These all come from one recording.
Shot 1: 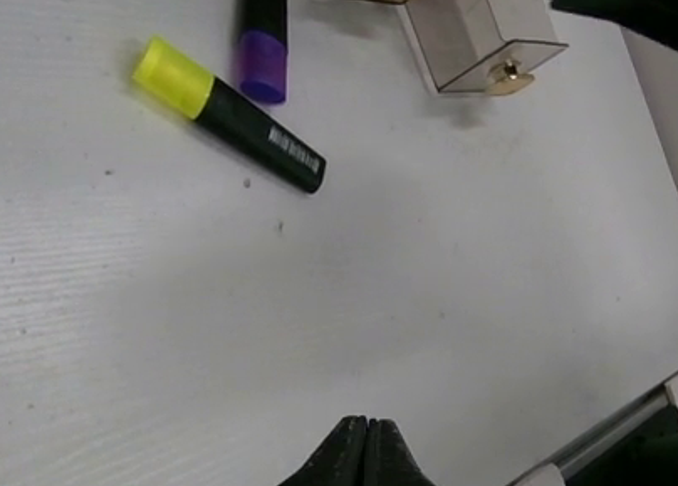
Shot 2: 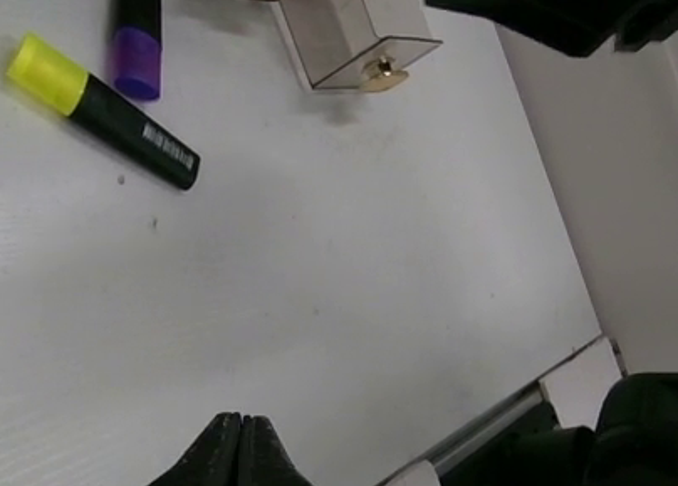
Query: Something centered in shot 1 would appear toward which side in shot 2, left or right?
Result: left
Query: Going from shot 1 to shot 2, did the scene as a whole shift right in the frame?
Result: no
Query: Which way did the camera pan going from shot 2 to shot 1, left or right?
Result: left
